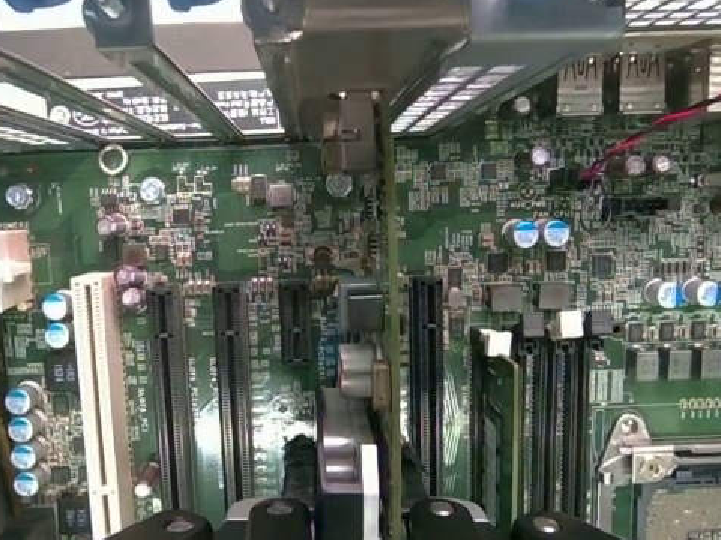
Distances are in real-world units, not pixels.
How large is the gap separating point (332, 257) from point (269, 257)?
2.0 centimetres

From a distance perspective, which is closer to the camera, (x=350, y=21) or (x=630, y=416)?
(x=350, y=21)

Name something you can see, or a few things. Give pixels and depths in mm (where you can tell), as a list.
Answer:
- CPU socket [705,494]: 203 mm
- gpu [353,374]
- green motherboard [212,224]: 182 mm

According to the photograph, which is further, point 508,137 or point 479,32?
point 508,137

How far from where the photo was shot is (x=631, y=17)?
0.139 meters

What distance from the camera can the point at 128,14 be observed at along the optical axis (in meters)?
0.072

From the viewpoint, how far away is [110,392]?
175 mm

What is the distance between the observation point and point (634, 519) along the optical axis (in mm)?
202

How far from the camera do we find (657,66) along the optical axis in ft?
0.564

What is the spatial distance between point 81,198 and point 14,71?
0.331 feet

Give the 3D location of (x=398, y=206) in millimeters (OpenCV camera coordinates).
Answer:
(12, -20, 185)

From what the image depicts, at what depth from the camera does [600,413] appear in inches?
7.79

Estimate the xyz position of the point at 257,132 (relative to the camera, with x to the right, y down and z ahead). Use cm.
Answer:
(-3.0, -4.0, 17.2)

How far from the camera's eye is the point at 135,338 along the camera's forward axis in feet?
0.600

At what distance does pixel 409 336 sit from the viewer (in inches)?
7.37

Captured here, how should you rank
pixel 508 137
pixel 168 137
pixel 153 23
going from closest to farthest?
pixel 153 23
pixel 168 137
pixel 508 137

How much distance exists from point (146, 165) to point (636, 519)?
0.197m
